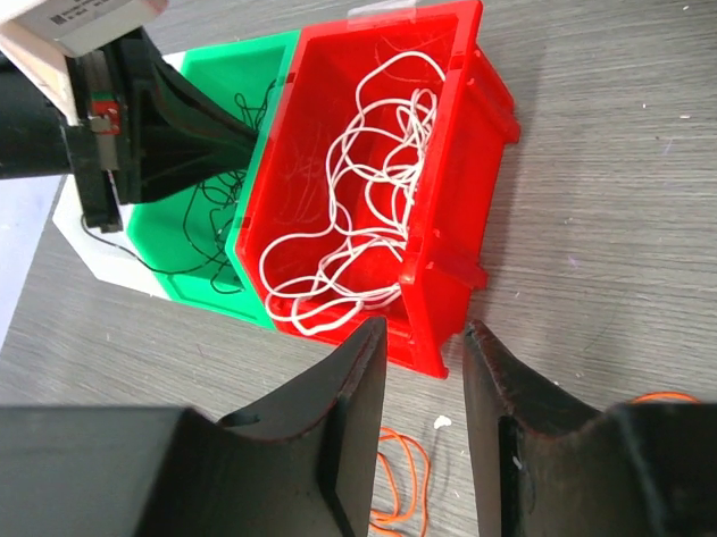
1. After spinning the image a half circle, would the green plastic bin at (234, 68) lie left or right of centre?
right
2. Between saying the green plastic bin at (234, 68) is on the photo's right and saying it is on the photo's left, which is accurate, the second or the first?
the second
